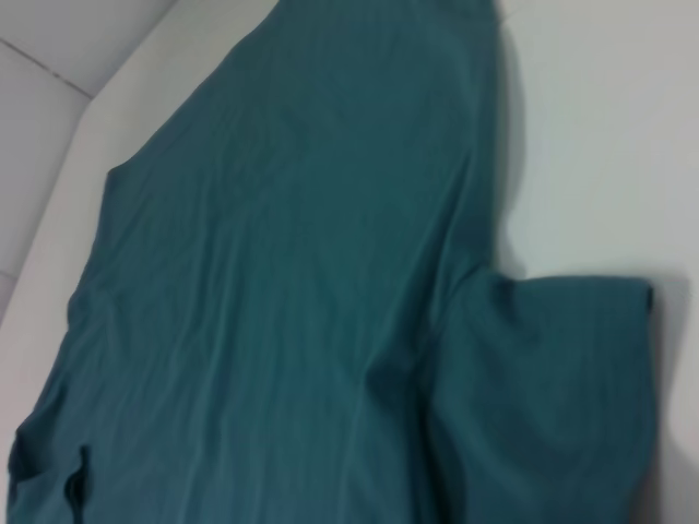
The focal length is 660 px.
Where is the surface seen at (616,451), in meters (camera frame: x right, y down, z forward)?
(0.082, 0.059, 0.210)

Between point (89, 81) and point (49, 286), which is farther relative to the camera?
point (89, 81)

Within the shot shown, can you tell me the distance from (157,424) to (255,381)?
4.21 inches

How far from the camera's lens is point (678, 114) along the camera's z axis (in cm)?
25.2

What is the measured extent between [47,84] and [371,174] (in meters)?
0.941

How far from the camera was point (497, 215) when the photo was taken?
29.8 cm

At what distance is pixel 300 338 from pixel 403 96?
0.523 ft

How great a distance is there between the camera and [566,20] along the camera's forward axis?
32.5 cm

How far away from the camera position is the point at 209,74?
727mm

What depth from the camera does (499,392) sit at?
0.819ft

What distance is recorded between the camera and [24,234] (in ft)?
3.372

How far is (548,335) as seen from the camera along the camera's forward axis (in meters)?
0.246

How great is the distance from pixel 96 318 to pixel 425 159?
40.7 centimetres

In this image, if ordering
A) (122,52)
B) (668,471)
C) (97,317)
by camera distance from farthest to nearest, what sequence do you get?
(122,52), (97,317), (668,471)

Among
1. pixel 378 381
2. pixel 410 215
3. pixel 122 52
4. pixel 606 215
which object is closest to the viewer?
pixel 606 215

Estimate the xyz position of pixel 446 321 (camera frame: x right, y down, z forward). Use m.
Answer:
(0.039, 0.025, 0.285)

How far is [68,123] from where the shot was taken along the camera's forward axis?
114.0cm

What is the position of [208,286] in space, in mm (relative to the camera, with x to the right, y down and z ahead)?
(-109, 16, 488)

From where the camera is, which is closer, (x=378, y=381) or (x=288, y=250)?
(x=378, y=381)

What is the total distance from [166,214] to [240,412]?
0.979 feet

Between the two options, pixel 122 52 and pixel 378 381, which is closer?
pixel 378 381

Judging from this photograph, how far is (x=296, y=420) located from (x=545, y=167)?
0.564 feet

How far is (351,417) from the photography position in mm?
304
